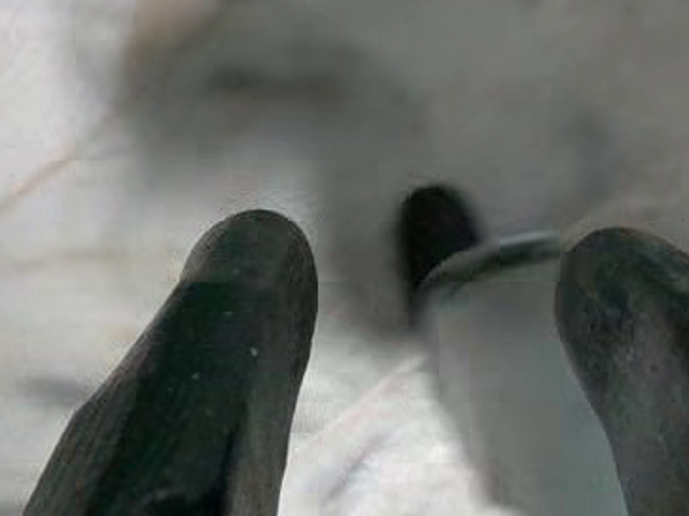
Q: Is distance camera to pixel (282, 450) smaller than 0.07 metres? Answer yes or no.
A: no
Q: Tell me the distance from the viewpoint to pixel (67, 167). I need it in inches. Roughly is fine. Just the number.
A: 26
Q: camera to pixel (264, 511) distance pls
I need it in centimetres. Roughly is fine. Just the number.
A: 7
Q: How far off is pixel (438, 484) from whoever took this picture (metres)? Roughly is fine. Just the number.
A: 0.64
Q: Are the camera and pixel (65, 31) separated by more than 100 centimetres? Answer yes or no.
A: no
